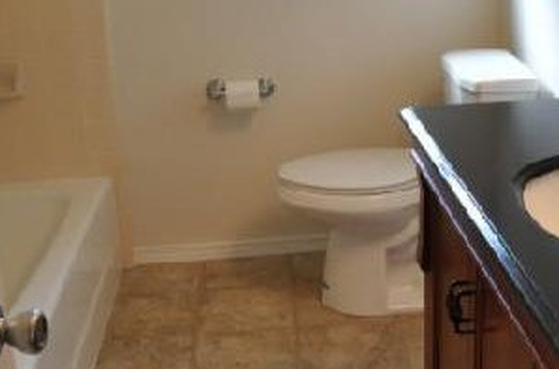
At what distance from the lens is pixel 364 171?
290 cm

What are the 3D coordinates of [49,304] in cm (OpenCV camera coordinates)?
(-53, 28, 237)

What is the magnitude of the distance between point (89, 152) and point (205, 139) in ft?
1.24

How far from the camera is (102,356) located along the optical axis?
9.36 ft

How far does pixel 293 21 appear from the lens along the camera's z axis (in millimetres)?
3218

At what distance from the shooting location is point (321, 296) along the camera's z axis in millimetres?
3108

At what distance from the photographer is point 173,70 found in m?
3.24

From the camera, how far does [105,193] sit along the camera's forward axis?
125 inches

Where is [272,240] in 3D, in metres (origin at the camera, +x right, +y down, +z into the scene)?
(-0.02, 0.20, 3.48)

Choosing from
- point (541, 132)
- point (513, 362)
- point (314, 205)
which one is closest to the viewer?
point (513, 362)

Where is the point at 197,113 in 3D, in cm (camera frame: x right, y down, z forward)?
(-27, -24, 331)

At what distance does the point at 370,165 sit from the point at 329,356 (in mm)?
587

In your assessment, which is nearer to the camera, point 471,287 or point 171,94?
point 471,287

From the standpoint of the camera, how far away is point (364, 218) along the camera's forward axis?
282 cm

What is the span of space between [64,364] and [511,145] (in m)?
1.32

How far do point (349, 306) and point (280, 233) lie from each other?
0.55m

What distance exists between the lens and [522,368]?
1.33m

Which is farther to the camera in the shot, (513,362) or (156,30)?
(156,30)

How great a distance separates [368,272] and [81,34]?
1.17 meters

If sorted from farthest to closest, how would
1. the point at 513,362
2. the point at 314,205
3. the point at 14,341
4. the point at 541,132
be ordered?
the point at 314,205 → the point at 541,132 → the point at 513,362 → the point at 14,341

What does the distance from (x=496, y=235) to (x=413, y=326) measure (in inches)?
65.2

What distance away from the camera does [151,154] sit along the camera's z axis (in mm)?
3347

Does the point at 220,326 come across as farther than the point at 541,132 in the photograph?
Yes
